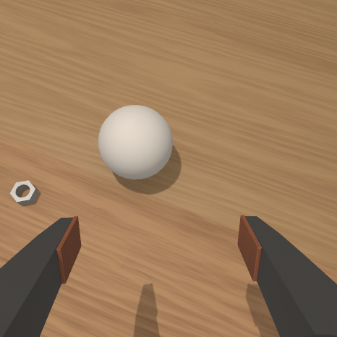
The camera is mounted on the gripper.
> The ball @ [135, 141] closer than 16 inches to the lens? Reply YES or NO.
YES
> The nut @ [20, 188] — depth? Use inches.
8.8 inches
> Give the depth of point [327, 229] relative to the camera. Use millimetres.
239 millimetres
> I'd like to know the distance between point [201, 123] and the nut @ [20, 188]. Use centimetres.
16.4 centimetres
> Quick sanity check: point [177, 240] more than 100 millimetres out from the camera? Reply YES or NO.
YES
